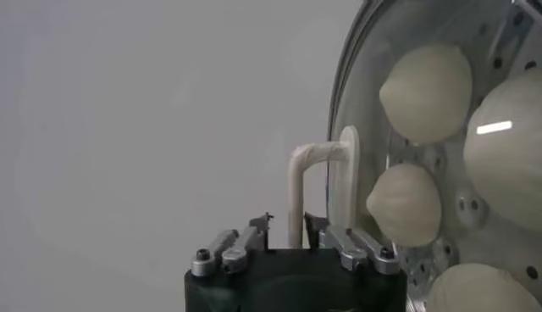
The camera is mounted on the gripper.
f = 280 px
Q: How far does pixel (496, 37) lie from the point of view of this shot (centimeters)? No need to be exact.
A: Approx. 18 centimeters.
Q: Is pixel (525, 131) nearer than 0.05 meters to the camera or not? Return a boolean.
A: False
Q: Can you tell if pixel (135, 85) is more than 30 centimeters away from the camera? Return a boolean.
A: True
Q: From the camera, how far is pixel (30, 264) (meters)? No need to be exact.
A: Approx. 0.46 meters.
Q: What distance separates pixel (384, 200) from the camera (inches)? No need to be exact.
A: Approx. 10 inches.
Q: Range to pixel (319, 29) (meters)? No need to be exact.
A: Approx. 0.60 meters.
